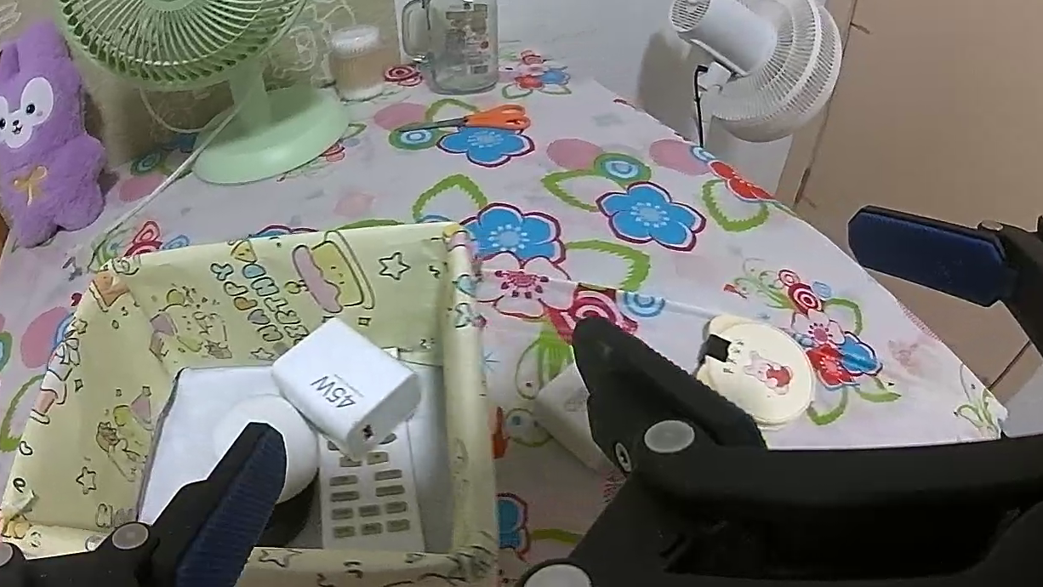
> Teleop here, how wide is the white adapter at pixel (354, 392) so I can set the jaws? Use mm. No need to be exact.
61 millimetres
